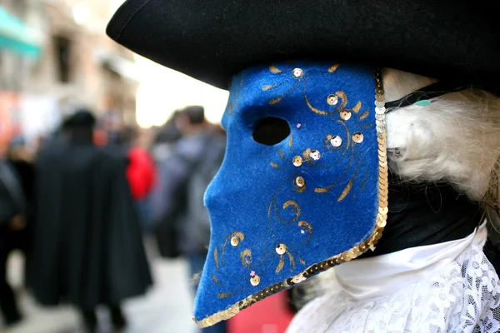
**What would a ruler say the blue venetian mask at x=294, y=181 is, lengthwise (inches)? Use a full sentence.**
Tip to tip, the blue venetian mask at x=294, y=181 measures about 9.5 in.

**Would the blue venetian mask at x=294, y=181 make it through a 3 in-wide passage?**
no

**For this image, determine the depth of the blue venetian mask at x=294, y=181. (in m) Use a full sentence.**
The range from the camera to the blue venetian mask at x=294, y=181 is 0.579 m.

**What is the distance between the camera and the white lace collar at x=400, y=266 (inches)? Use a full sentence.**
The white lace collar at x=400, y=266 appears at a camera distance of 22.7 in.

